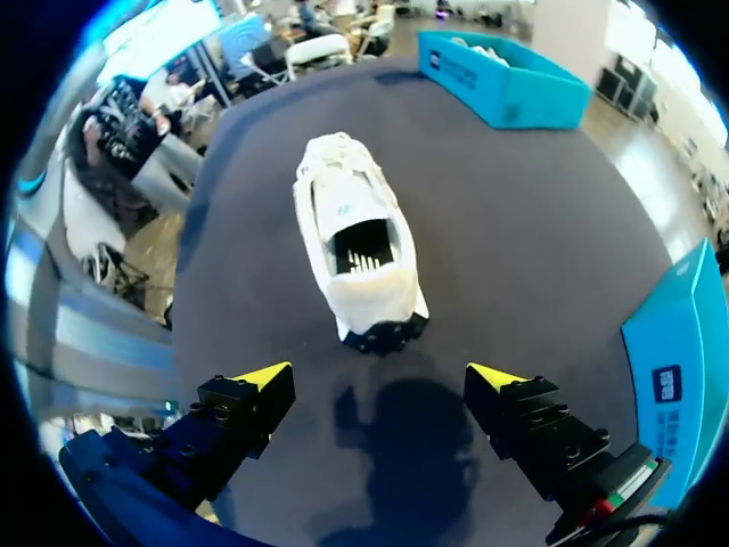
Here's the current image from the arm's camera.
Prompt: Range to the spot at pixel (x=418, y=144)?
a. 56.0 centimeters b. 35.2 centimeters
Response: b. 35.2 centimeters

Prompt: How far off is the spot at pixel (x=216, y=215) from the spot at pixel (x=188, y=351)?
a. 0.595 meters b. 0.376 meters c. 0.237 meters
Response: c. 0.237 meters

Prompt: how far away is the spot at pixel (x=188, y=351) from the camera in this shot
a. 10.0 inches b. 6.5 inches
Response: a. 10.0 inches

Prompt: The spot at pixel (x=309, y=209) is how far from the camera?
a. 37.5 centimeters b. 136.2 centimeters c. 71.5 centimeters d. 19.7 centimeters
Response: d. 19.7 centimeters

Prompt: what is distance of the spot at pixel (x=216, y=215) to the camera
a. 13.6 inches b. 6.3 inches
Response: a. 13.6 inches

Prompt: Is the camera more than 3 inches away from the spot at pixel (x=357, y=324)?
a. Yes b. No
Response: a. Yes

